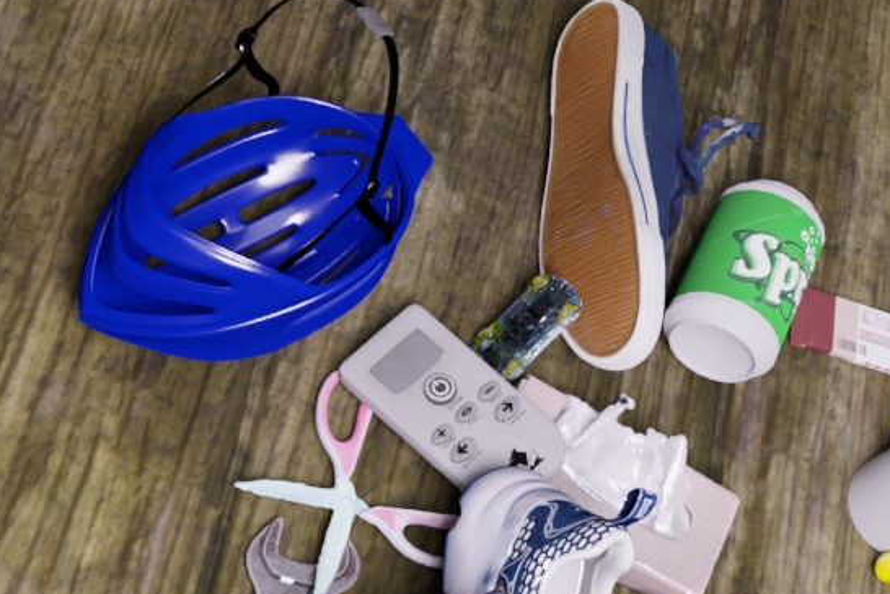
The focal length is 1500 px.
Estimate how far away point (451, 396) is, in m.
0.97
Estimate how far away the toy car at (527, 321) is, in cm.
104.3
